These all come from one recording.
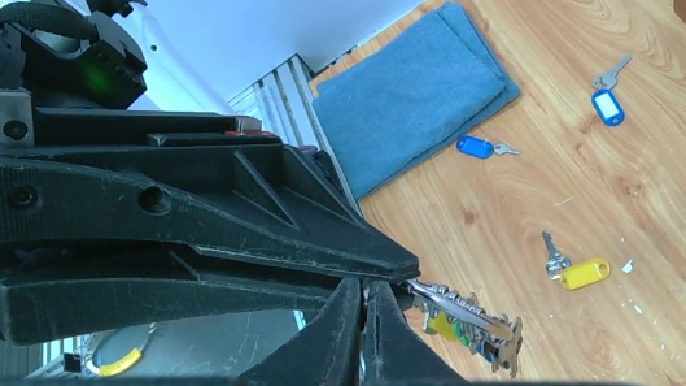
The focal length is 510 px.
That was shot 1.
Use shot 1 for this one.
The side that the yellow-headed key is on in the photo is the right.
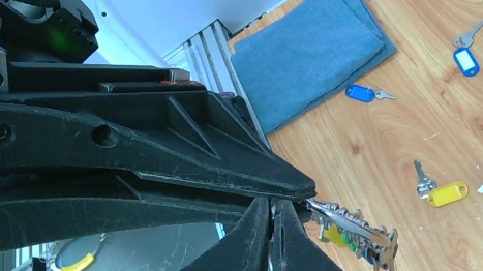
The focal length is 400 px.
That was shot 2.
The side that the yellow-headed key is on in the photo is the right.
